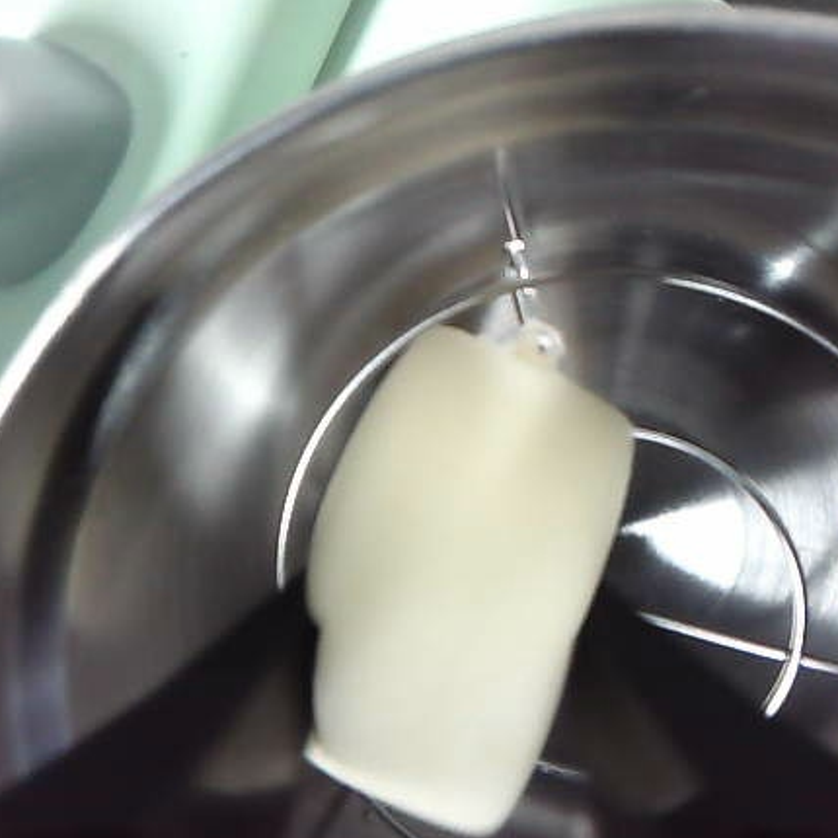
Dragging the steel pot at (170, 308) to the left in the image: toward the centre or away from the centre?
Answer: Away from the centre
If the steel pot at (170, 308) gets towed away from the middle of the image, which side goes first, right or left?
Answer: Left
